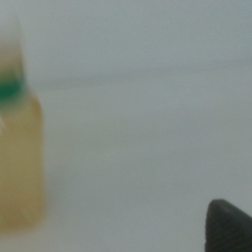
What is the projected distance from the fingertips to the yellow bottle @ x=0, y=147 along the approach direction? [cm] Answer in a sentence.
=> Depth-wise, along the approach, the yellow bottle @ x=0, y=147 lies in front of the fingers by 12.7 cm.
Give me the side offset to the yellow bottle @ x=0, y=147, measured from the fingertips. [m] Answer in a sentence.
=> Seen from the wrist camera, the yellow bottle @ x=0, y=147 is offset from the fingertips by 0.064 m left.
